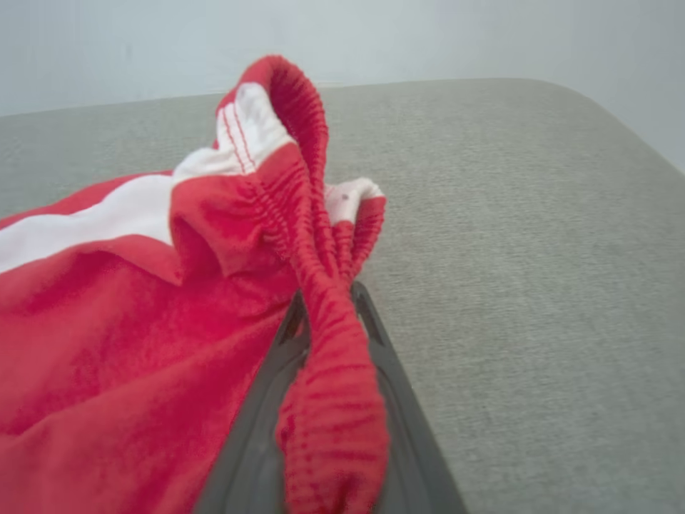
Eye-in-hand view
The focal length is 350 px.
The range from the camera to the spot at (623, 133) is eleven inches.
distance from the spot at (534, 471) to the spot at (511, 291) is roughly three inches
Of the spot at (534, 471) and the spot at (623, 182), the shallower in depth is the spot at (534, 471).
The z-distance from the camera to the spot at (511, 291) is six inches.
